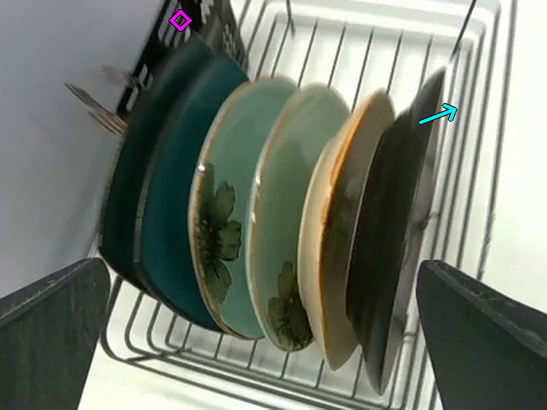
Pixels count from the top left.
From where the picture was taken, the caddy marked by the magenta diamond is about 49.3 centimeters away.
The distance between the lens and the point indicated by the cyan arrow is 52.7 centimeters.
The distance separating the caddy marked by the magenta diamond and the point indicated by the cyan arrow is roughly 28.2 centimeters.
